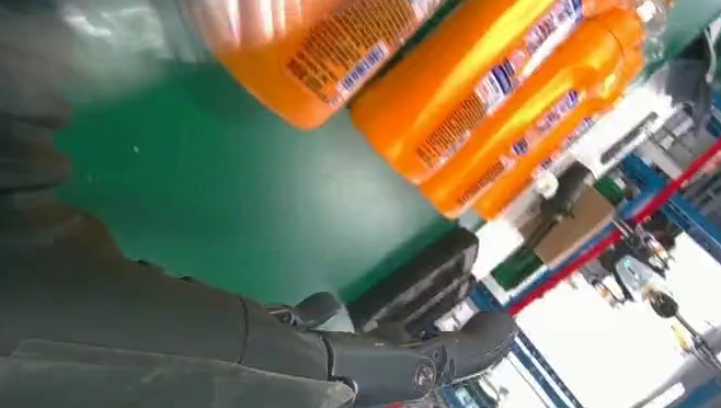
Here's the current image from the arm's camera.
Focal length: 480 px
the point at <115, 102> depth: 24.8 centimeters
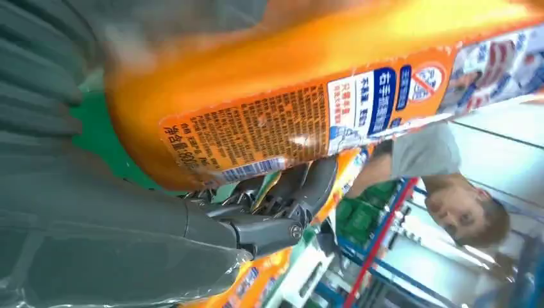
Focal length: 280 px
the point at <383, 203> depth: 279.4 centimeters
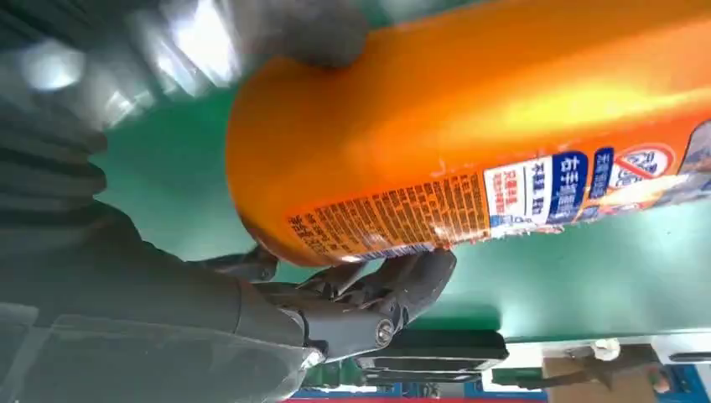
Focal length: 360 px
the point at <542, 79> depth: 8.7 centimeters
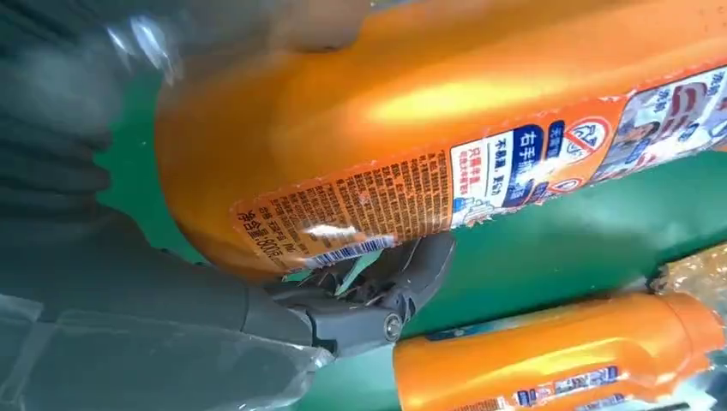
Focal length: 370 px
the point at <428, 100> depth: 9.0 centimeters
